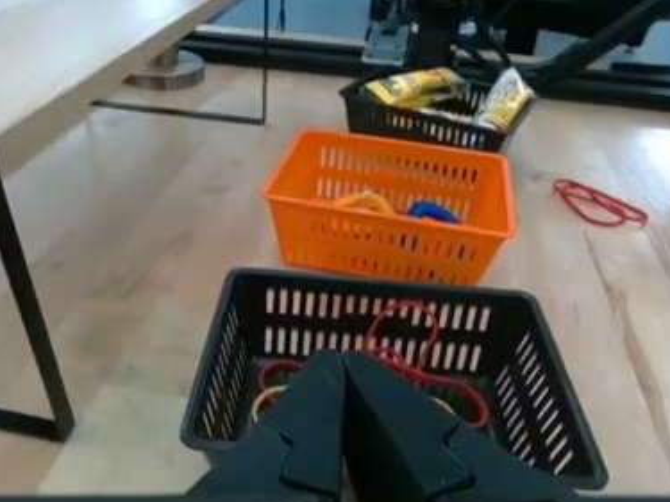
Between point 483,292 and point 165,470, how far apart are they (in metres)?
0.181

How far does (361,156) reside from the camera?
1.500 feet

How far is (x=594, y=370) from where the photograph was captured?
0.347 meters

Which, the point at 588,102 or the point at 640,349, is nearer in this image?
the point at 640,349

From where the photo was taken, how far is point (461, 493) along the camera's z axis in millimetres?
58

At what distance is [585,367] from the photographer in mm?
349

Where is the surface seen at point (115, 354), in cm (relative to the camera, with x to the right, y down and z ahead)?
(-12.7, 6.0, 32.2)

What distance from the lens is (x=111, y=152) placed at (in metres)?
0.533

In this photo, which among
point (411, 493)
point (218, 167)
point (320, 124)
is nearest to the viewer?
point (411, 493)

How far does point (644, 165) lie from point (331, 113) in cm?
32.1

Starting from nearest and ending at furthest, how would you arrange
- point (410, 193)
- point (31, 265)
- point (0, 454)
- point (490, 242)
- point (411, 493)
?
point (411, 493) < point (0, 454) < point (490, 242) < point (31, 265) < point (410, 193)

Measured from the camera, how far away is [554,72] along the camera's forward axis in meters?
0.742

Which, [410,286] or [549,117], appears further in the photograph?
[549,117]

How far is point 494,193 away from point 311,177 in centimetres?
13.7

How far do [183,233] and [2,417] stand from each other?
7.47 inches

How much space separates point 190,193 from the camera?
1.574 ft

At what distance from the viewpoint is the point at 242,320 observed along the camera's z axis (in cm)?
30.6

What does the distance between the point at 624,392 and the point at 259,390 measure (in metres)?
0.203

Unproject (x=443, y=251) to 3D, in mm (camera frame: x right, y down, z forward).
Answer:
(66, 0, 365)

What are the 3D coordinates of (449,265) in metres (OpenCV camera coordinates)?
(0.071, 0.009, 0.372)

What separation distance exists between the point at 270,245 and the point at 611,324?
23.4 cm

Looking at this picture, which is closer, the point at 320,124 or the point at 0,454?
the point at 0,454

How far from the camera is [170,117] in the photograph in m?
0.617
